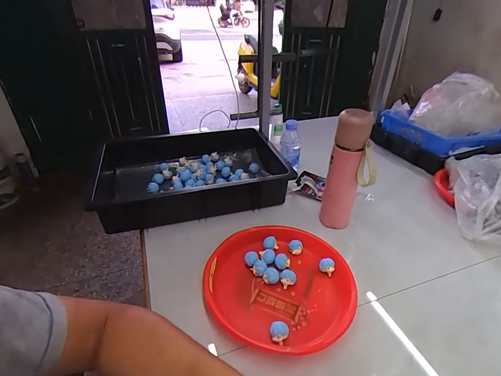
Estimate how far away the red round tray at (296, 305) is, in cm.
51.2
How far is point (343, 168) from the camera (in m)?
0.564
